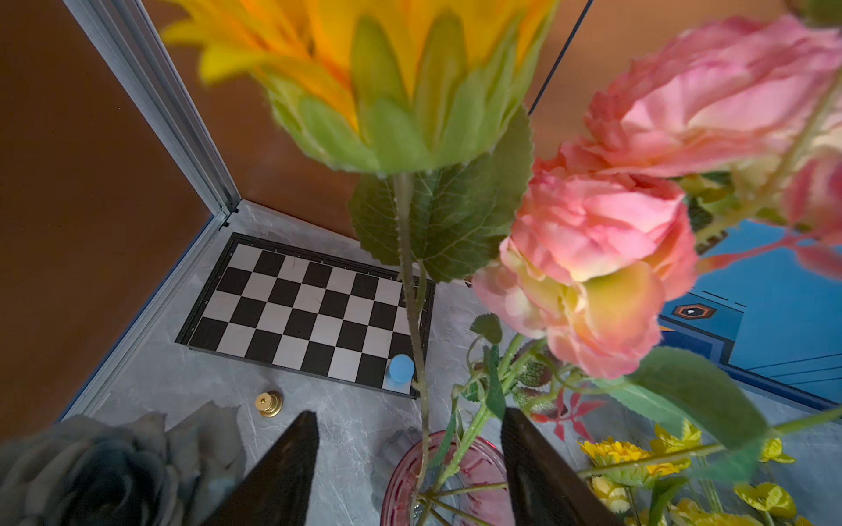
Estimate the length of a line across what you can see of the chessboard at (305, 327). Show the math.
Real size ~ 15.8 cm
Edge pixels: (295, 371), (323, 254)
Size in the image = sqrt((323 - 295)**2 + (371 - 254)**2) = 120 px
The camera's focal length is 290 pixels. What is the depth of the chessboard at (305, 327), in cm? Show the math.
Distance from the camera = focal length * real size / size in the image = 290 * 15.8 / 120 = 38.2 cm
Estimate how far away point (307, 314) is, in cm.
40.6
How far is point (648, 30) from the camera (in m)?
0.197
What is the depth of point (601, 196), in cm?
8.1
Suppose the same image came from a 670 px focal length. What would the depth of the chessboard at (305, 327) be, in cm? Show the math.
Distance from the camera = focal length * real size / size in the image = 670 * 15.8 / 120 = 88.2 cm
